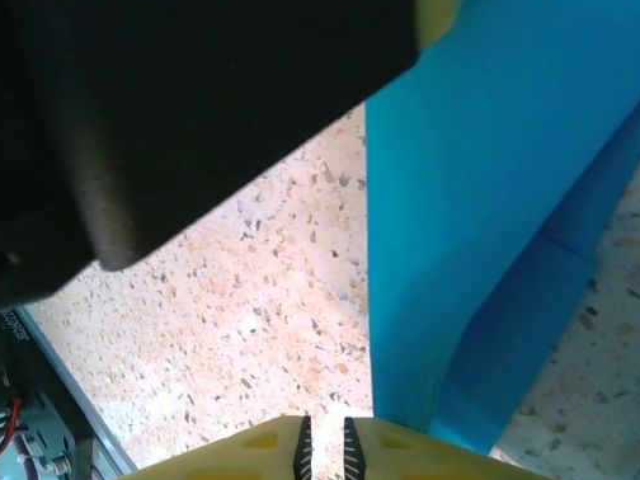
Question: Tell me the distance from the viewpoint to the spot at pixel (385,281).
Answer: About 10.0 centimetres

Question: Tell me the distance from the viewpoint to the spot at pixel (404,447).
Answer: About 7.5 centimetres

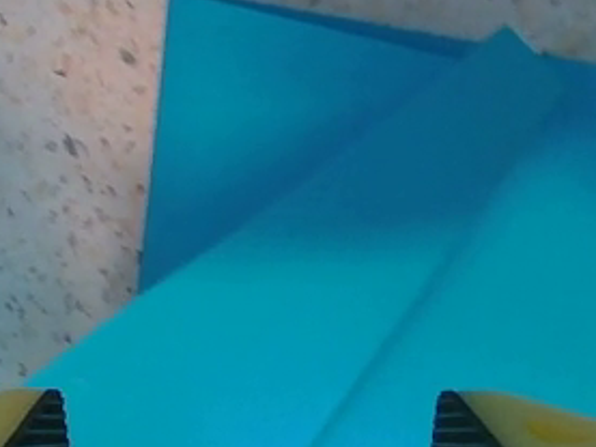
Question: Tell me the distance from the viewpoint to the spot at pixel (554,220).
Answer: About 13.0 centimetres

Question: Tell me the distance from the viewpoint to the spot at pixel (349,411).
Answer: About 15.7 centimetres

